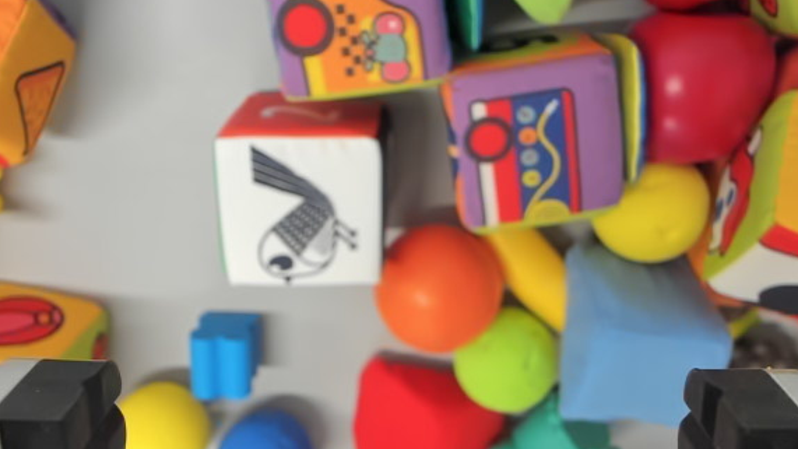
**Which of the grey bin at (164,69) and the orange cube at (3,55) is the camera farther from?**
The grey bin.

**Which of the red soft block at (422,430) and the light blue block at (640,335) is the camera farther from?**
The red soft block.

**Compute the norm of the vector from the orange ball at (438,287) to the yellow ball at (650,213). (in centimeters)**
11.6cm.

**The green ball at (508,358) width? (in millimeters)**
59mm.

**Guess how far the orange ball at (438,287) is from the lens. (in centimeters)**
37.2cm.

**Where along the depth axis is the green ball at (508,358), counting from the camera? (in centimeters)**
39.9cm.

